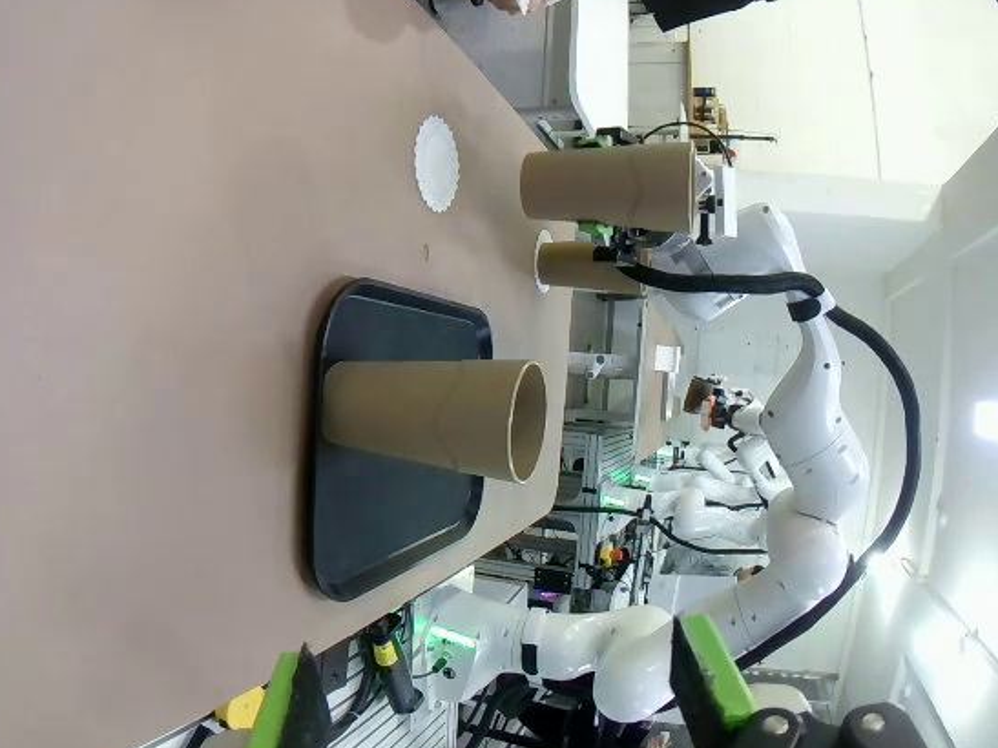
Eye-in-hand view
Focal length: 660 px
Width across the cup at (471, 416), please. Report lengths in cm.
7.1 cm
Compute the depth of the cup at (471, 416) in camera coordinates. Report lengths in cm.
42.7 cm
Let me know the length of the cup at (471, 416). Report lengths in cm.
16.7 cm
